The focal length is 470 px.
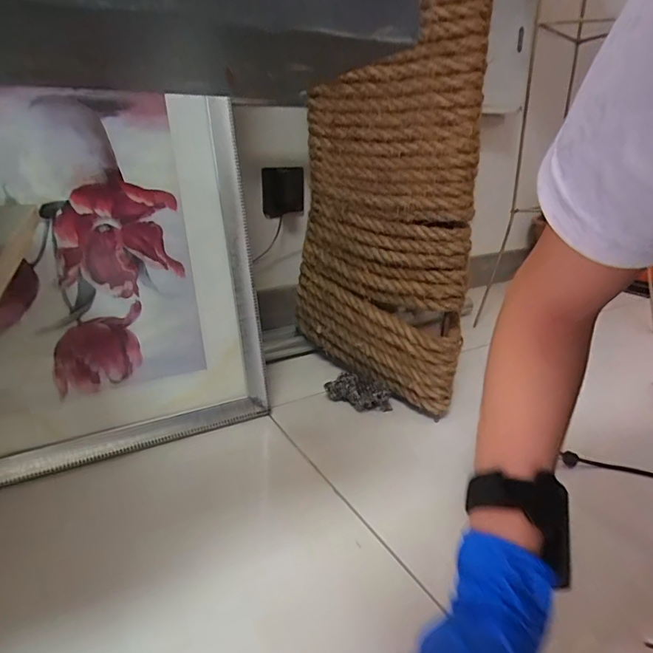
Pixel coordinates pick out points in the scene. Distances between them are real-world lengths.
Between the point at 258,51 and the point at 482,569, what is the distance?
1.086 feet

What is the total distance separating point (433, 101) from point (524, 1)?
0.653m

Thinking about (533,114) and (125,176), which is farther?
(533,114)

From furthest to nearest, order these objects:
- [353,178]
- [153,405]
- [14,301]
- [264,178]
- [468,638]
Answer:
[264,178]
[353,178]
[153,405]
[14,301]
[468,638]

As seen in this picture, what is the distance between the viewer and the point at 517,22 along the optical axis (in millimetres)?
1017

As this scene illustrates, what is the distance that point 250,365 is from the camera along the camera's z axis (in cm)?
67.3

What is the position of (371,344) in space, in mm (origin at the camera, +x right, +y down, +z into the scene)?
(69, 27, 718)

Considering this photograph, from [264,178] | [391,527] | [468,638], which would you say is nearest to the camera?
[468,638]

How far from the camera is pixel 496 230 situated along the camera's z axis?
1.222 m

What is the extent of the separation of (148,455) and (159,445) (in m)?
0.018

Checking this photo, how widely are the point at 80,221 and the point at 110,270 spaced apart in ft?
0.221

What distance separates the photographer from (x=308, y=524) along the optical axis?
0.511 meters

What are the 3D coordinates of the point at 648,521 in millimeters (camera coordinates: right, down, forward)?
(359, 217, 528)

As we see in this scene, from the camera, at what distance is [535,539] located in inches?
11.72

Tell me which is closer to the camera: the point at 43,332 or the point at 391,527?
the point at 391,527

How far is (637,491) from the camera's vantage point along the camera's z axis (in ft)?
1.797

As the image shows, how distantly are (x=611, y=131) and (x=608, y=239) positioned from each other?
0.050m

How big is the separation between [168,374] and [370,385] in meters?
0.287

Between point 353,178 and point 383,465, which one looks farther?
point 353,178

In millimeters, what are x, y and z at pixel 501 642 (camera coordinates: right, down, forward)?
(96, 173, 259)

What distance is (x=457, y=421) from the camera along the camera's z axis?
641mm

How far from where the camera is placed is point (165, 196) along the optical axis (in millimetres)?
607

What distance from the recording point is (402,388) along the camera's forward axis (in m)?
0.691
